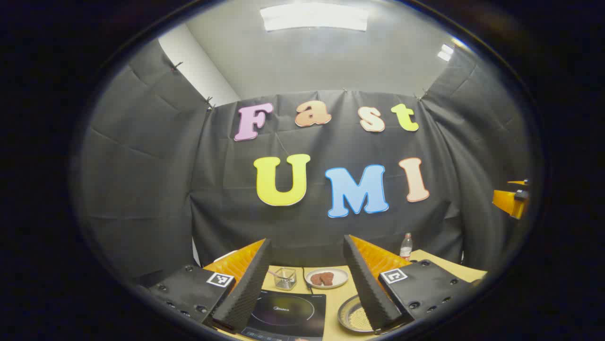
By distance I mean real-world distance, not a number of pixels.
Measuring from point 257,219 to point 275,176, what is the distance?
0.33m

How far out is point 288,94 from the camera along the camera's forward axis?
45.06 inches

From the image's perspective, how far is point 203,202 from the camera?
0.90 m

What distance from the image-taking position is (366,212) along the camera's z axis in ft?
2.62

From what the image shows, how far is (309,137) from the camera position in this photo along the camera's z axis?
0.98 meters

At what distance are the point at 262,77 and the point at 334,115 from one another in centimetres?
215.4

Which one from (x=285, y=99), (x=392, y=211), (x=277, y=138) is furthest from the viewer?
(x=285, y=99)

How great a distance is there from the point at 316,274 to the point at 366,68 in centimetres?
293.4

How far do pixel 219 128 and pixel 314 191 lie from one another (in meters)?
0.98

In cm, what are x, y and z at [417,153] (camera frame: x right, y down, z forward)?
(80.1, -15.2, 83.0)

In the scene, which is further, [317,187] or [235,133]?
[235,133]

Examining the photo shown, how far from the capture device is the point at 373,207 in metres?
0.80

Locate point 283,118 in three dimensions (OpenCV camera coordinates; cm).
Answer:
(-14.4, -45.7, 105.3)

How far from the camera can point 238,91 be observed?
8.175ft

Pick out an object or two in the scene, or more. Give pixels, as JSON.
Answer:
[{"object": "small clear basket", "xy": [285, 278]}, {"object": "pot", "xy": [353, 315]}, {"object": "black induction cooktop", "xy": [288, 313]}]

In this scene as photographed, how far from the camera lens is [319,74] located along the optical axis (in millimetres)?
2077

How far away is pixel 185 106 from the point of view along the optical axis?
2.783 feet

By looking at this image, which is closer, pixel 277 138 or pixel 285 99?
pixel 277 138
